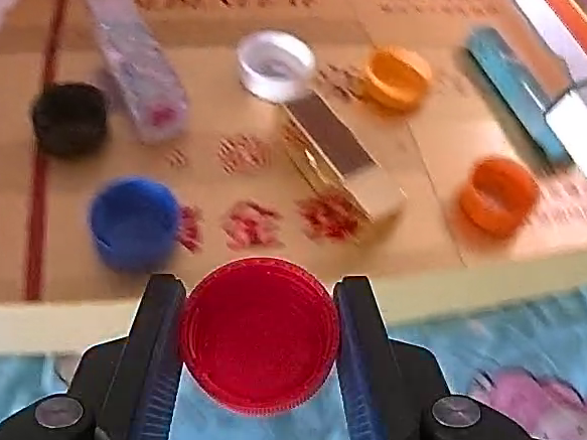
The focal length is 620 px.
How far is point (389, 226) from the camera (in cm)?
21.3
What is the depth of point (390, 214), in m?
0.21
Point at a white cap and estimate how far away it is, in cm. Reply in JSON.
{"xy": [275, 64], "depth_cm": 26.3}
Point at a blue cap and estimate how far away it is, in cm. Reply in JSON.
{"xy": [133, 209], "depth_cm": 20.0}
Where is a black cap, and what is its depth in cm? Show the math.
Position in the image: (71, 119)
Endpoints: (31, 121), (109, 121)
Size in the image = 109 - 31 = 78 px
Real size ≈ 2.9 cm
Distance = focal length × real size / size in the image = 620 × 2.9 / 78 = 23.1 cm
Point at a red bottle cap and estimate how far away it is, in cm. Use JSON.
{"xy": [259, 337], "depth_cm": 11.3}
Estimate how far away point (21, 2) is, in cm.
28.7
